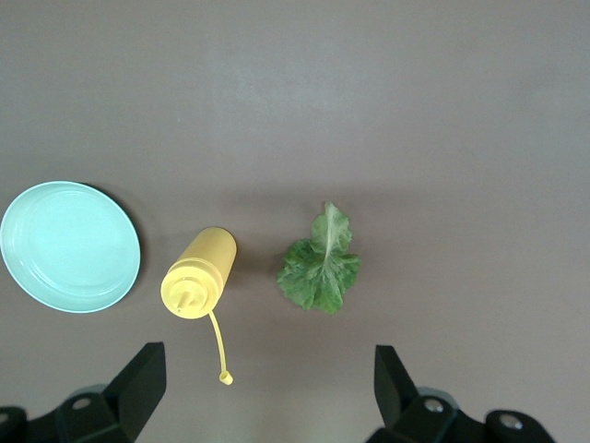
**Looking down the gripper's axis, how far ahead of the tips is the yellow squeeze bottle?**
around 8.2 inches

**From fingertips to the leaf near x=318, y=272, what's the distance?**
around 14.7 inches

**Please check if the fingers are aligned to the yellow squeeze bottle within 1.6 inches. Answer yes or no.**
no

